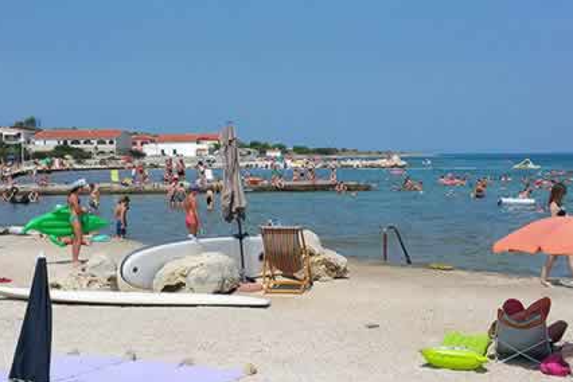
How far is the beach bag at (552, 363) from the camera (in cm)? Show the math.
Edges: (538, 366), (569, 366)
True size ≈ 25.2 cm
Size in pixels = 569 − 538 = 31 px
Focal length ≈ 840 px
Distance = focal length × true size / size in pixels = 840 × 25.2 / 31 = 682.8 cm
